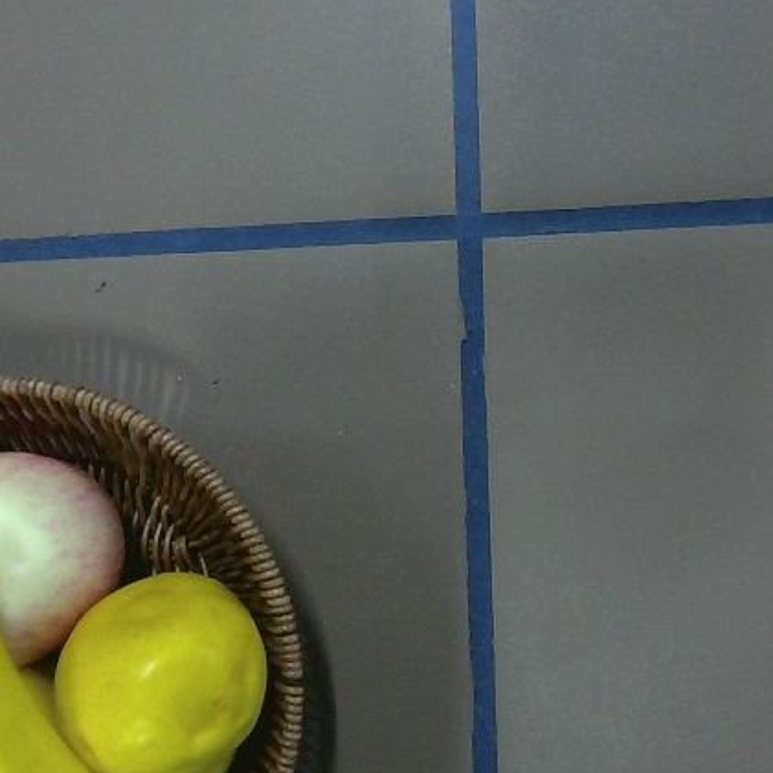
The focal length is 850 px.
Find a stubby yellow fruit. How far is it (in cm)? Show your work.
Location: (158, 678)
Edge pixels: (76, 629), (248, 734)
Apparent size = sqrt((248 - 76)^2 + (734 - 629)^2) = 202 px
Actual size ≈ 7.0 cm
Distance from the camera = focal length * actual size / apparent size = 850 * 7.0 / 202 = 29.5 cm
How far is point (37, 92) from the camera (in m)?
0.367
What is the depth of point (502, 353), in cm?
34.6
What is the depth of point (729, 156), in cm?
33.5
